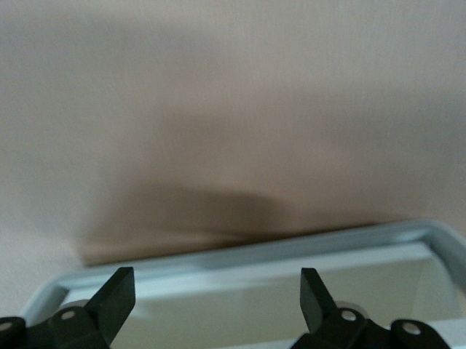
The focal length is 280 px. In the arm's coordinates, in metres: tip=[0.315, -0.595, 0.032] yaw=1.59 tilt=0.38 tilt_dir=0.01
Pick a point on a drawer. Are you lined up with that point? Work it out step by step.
Drawer: pixel (255, 251)
Spot straight below the gripper: (220, 237)
Error right in the image ≈ 0.024 m
Error up in the image ≈ -0.004 m
Image right, in the arm's axes = (cos(yaw), sin(yaw)) = (cos(1.59), sin(1.59)) = (-0.019, 1.000)
Image up, in the arm's axes = (-sin(yaw), cos(yaw)) = (-1.000, -0.019)
Move = error right * image right + error up * image up = 0.024 * (-0.019, 1.000) + (-0.004) * (-1.000, -0.019) = (0.004, 0.024) m
New position = tip + move = (0.315, -0.595) + (0.004, 0.024) = (0.319, -0.571) m
Distance to move = sqrt(0.004^2 + 0.024^2) = 0.024 m
Lined up (within 0.02 m)? 0.024 >= 0.02, so no
